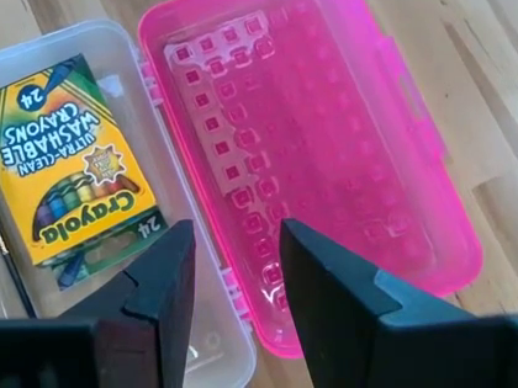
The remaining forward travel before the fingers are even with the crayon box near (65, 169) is 105 mm.
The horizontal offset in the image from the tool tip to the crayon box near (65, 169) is 85 mm to the left.
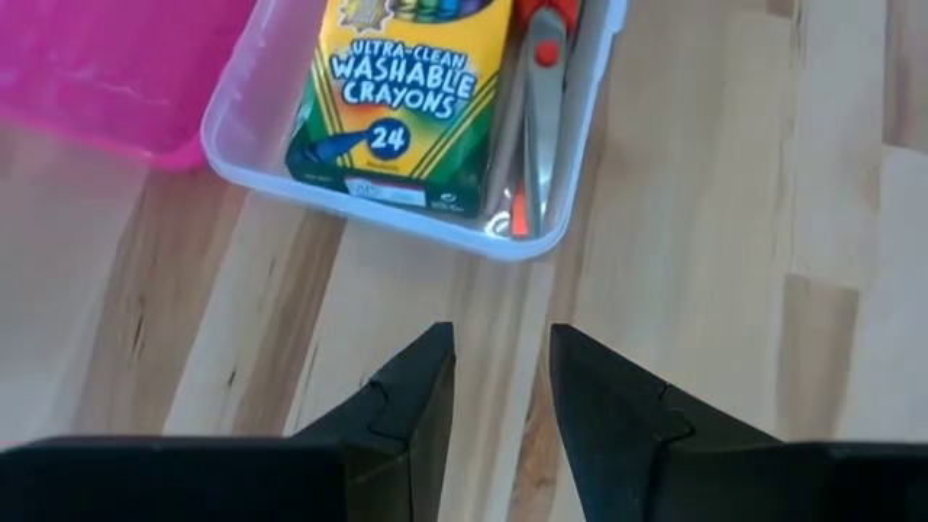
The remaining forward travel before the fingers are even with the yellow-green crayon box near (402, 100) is 82 mm.
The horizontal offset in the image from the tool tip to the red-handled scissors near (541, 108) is 18 mm to the right.
